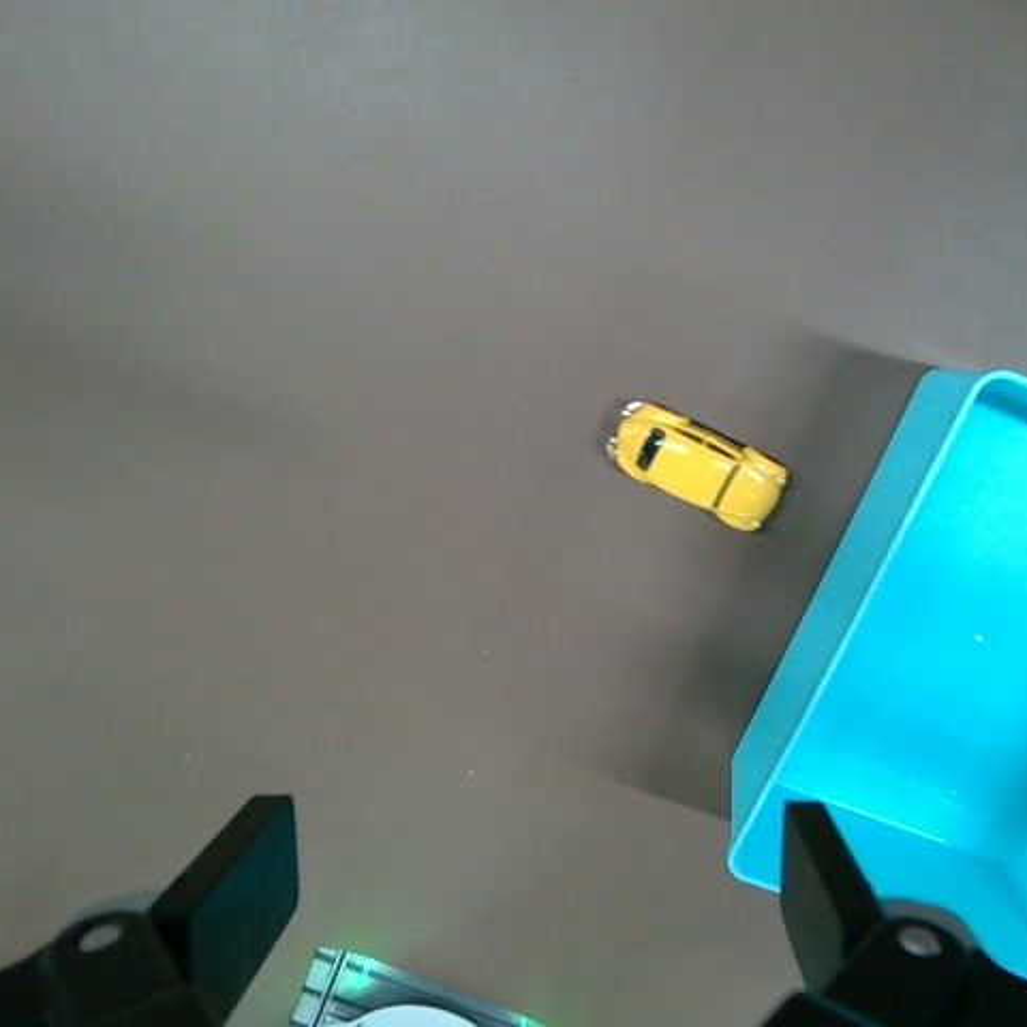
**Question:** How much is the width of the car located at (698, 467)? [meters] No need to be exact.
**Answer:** approx. 0.05 m

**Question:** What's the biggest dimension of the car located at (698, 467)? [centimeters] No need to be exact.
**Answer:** approx. 11 cm

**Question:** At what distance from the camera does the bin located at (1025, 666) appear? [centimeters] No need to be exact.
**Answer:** approx. 54 cm

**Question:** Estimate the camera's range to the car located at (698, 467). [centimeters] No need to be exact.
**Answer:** approx. 49 cm

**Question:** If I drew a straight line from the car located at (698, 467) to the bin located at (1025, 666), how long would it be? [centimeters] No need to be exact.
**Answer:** approx. 26 cm

